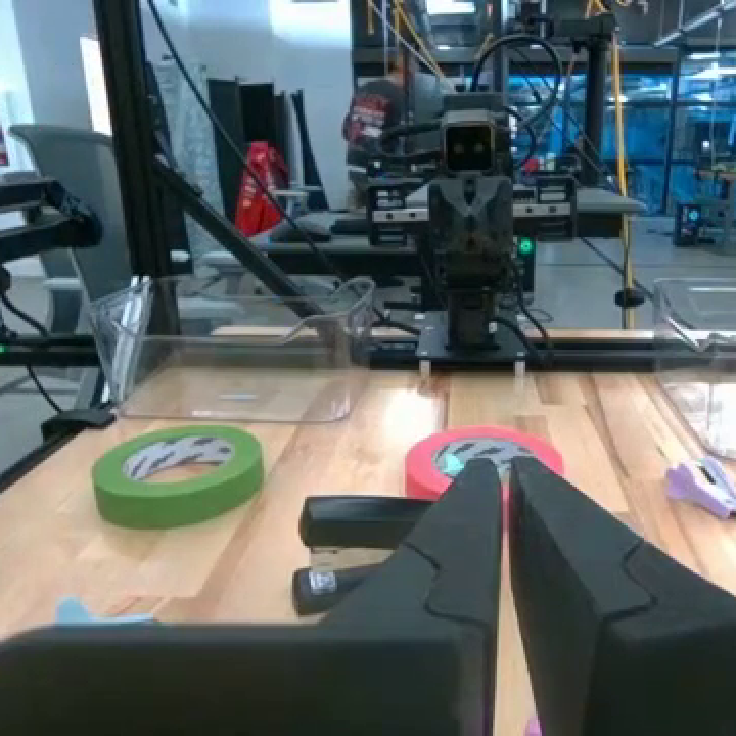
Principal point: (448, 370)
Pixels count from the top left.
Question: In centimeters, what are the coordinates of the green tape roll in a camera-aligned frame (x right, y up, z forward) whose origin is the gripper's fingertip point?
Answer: -21.5, -7.2, 34.0

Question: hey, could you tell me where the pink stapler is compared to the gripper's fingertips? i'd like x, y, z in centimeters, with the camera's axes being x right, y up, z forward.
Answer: 17.7, -6.3, 37.1

